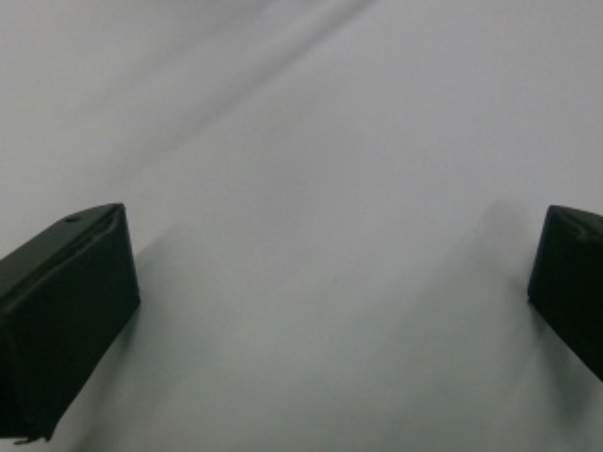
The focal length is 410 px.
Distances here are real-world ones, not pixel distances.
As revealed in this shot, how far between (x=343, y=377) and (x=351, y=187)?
0.158ft

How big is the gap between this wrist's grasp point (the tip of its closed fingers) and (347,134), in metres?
0.034

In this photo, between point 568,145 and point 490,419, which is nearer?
point 490,419

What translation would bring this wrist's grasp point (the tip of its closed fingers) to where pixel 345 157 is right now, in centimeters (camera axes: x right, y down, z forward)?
(0.1, -2.7, 0.0)

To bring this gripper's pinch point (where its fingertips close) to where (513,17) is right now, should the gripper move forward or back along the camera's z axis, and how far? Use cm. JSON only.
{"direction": "forward", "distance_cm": 2.1}

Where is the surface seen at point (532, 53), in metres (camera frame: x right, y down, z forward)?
(0.074, -0.055, 0.128)

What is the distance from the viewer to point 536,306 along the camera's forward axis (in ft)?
0.312

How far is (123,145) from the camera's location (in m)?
0.115

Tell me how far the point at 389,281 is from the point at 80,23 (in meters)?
0.127

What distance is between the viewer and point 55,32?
0.432ft

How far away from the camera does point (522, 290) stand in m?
0.098

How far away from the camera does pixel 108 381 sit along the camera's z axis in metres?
0.091

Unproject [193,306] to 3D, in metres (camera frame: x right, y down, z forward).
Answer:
(-0.026, 0.019, 0.098)

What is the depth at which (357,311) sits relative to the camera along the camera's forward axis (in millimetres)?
97

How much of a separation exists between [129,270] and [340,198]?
2.13 inches

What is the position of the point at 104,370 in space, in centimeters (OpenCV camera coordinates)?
(-4.4, 3.3, 9.2)

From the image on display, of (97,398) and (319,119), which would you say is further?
(319,119)

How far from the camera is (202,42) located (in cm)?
13.0

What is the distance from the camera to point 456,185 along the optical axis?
0.110m

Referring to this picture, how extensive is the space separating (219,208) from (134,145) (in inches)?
1.25

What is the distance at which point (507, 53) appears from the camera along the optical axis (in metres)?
0.128

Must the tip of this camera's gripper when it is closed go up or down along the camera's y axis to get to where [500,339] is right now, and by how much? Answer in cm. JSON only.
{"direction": "down", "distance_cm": 1.9}

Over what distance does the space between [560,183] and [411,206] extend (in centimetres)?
4.2

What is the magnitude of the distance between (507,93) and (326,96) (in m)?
0.055

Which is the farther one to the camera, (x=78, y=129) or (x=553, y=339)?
(x=78, y=129)
